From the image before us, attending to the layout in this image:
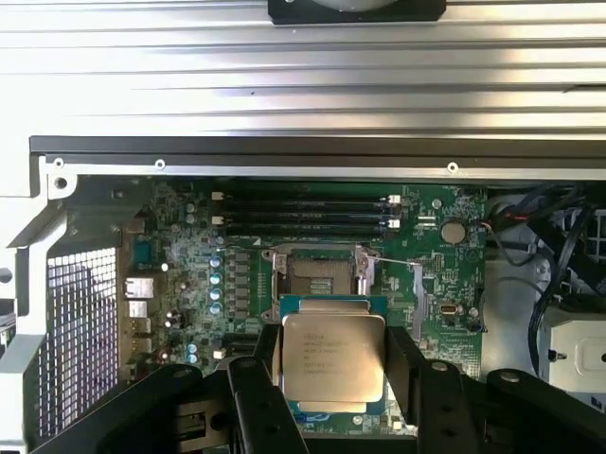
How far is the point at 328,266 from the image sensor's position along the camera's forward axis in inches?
12.89

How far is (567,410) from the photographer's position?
0.083 m

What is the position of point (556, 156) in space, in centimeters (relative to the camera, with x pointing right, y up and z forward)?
(11.9, 3.5, 17.3)

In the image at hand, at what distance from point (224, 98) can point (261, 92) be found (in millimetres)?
34

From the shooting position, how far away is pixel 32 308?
0.200 metres

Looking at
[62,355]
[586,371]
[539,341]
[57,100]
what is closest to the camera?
[62,355]

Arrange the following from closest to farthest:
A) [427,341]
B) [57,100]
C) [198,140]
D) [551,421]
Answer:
1. [551,421]
2. [198,140]
3. [427,341]
4. [57,100]

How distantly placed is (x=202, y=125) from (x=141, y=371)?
22.5 cm

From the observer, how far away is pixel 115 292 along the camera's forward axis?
11.75 inches

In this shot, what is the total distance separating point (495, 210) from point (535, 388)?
0.268 metres

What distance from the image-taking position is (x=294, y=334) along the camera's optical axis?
0.142 meters

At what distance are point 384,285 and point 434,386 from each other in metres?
0.239

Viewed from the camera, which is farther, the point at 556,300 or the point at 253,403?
the point at 556,300

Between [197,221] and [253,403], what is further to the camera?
[197,221]

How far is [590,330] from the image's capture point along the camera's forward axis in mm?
245

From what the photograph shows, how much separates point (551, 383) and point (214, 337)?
26.1 cm

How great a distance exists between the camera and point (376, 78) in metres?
0.330

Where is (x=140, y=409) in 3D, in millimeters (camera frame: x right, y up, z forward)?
(-37, -40, 83)

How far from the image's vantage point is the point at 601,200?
0.287 metres

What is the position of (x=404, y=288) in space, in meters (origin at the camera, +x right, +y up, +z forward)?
(0.090, -0.050, 0.328)

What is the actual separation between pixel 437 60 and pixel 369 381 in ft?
0.968

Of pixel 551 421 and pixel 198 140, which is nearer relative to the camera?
pixel 551 421

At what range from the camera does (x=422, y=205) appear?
0.325m
